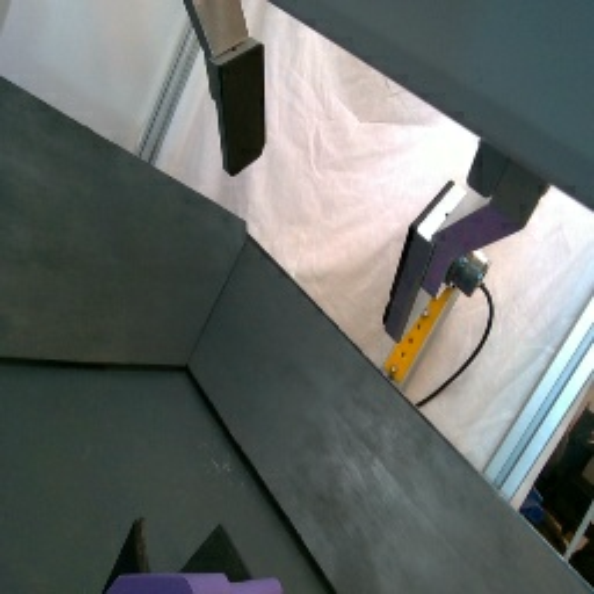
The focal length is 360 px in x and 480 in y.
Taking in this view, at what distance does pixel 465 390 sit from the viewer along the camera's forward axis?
53.8cm

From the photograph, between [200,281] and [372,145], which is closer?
[200,281]

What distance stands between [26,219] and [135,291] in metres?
0.129

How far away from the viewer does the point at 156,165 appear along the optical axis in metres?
0.965

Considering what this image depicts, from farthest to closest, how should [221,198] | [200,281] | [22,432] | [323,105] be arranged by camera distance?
[221,198] > [323,105] > [200,281] > [22,432]

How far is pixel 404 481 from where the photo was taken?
1.416 feet

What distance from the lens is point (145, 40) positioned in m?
0.868

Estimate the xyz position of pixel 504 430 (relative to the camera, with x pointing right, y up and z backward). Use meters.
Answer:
(0.298, -0.137, -0.500)

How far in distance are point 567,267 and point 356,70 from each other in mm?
482

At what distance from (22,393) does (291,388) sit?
0.980ft

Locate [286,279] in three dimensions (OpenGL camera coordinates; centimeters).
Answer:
(-0.6, 2.4, -60.1)

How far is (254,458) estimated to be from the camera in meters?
0.444

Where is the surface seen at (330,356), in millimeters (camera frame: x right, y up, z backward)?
(59, -61, -525)

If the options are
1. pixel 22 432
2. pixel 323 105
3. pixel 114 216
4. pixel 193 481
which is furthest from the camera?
pixel 323 105

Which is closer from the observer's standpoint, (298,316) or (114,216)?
(114,216)

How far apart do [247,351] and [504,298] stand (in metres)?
0.380

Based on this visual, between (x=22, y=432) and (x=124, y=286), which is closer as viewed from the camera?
(x=22, y=432)

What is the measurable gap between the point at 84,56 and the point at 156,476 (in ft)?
2.454

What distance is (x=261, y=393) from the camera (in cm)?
49.1

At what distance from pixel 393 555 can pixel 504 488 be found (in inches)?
7.34

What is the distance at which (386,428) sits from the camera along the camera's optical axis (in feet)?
1.533

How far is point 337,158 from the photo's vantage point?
727 millimetres

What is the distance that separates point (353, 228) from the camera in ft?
2.171
